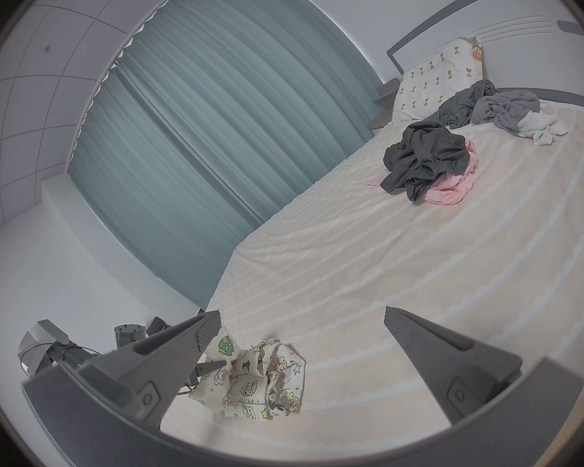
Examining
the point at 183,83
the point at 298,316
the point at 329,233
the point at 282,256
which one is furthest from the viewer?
the point at 183,83

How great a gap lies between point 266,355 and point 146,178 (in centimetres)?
196.6

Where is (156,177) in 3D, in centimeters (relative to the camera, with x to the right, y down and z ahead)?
(-135.5, -54.5, 142.2)

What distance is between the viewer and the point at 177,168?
1.40 meters

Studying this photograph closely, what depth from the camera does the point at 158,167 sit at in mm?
1379

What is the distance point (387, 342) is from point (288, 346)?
24.0cm

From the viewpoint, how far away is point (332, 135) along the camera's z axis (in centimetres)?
134.0

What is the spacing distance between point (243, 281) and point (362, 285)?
0.67 meters

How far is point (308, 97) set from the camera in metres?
1.19

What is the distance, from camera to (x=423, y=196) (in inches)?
14.92

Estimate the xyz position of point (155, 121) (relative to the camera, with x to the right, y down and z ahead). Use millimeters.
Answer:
(-1269, -1017, 1174)

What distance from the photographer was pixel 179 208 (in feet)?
5.23

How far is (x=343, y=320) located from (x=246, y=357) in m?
0.25

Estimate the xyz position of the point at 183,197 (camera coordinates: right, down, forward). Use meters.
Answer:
(-1.076, -0.345, 1.544)

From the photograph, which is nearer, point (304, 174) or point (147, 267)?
point (304, 174)

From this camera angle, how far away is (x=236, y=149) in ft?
4.47

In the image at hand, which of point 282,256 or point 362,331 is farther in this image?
point 282,256

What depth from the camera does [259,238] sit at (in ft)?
4.08

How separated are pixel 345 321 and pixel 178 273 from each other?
2261 millimetres

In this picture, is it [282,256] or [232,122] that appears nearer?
[282,256]

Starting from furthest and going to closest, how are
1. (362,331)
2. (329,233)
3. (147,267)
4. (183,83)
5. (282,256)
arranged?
1. (147,267)
2. (183,83)
3. (282,256)
4. (329,233)
5. (362,331)

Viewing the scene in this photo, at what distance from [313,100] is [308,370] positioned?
1646 millimetres

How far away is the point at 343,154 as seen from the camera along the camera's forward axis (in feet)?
4.65
